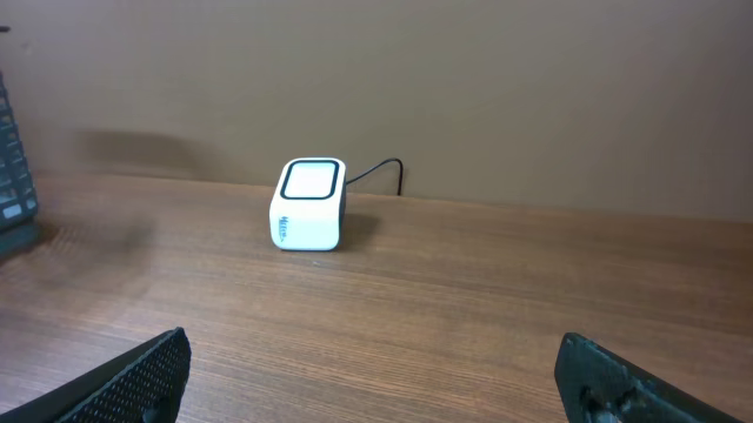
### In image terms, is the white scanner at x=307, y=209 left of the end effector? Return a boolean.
true

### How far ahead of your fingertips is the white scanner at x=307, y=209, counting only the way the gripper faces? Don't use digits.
three hundred sixty-two millimetres

